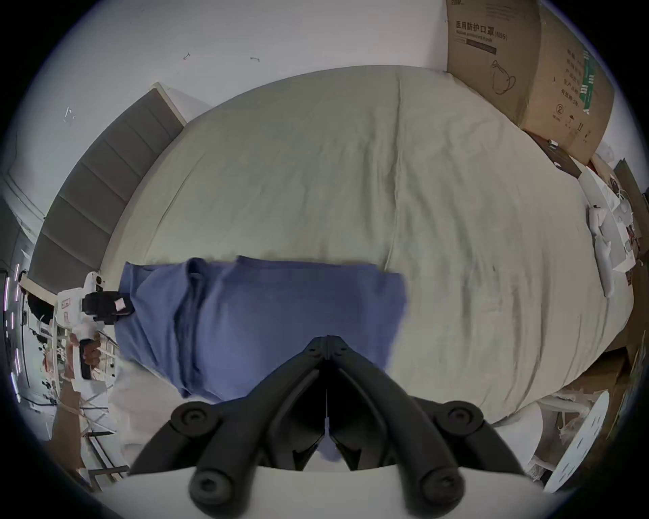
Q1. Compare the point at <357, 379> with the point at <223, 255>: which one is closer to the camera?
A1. Going with the point at <357, 379>.

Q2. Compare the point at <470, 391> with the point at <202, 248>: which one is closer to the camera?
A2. Going with the point at <470, 391>.

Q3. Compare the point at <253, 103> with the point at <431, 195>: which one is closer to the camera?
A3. Going with the point at <431, 195>.

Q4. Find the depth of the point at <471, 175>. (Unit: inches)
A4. Estimated at 8.5 in.

